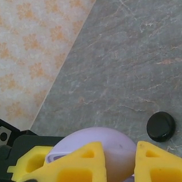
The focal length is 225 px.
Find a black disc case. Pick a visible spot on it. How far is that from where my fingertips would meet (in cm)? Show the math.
Where the fingertips would meet: pixel (122, 154), depth ≈ 9.3 cm
Black disc case: pixel (161, 126), depth ≈ 35.4 cm
Forward = object depth − fingertip depth = 35.4 − 9.3 = 26.1 cm
Right of the fingertips ≈ 6.2 cm
Down from the fingertips ≈ 5.4 cm
Total distance = √(forward² + right² + down²) = √(26.1² + 6.2² + 5.4²) = 27.4 cm
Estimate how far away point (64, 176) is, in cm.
7.1
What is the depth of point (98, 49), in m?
0.61
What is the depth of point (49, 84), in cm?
77.1
